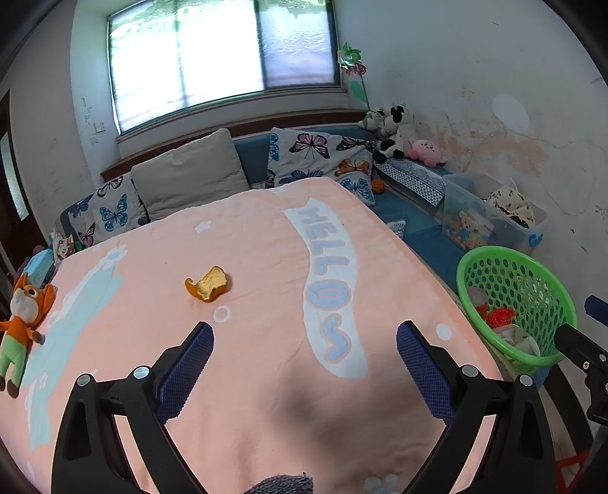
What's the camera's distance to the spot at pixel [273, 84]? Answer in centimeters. That's 158.1 cm.
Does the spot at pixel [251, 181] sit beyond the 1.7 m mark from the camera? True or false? False.
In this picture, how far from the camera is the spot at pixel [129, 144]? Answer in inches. 54.7 in from the camera.
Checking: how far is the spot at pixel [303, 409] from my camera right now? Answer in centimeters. It's 18.8 cm away.
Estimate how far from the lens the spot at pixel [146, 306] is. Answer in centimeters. Looks like 30.6 cm.
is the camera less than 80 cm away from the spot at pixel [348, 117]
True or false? False.
